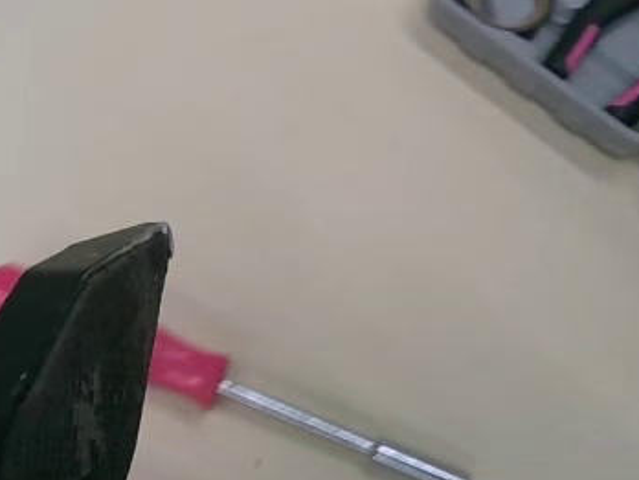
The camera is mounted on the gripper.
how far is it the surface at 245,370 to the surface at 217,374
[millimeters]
Around 16 millimeters.
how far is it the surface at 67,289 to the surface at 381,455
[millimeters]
Around 184 millimeters.
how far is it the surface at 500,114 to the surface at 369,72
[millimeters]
Around 58 millimeters.
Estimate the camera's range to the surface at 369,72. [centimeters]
Around 29.9 centimeters.
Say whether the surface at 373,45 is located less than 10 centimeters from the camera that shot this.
No.
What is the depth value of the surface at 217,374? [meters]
Around 0.242 meters.
